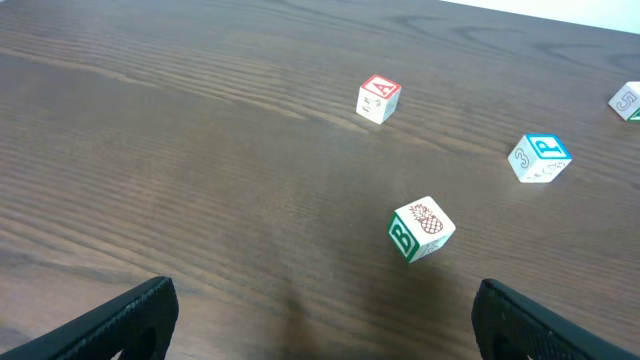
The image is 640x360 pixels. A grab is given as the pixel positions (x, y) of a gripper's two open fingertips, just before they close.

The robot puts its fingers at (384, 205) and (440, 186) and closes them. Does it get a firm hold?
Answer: No

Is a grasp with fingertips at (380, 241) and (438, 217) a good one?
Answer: Yes

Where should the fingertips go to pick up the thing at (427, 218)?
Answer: [[392, 202], [452, 270]]

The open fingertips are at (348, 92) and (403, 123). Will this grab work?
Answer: Yes

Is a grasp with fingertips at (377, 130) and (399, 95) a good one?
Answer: Yes

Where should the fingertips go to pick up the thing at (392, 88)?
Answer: [[354, 94], [399, 118]]

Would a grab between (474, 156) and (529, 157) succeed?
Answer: No

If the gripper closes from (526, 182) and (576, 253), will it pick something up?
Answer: No

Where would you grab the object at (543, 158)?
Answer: [[516, 138], [558, 194]]

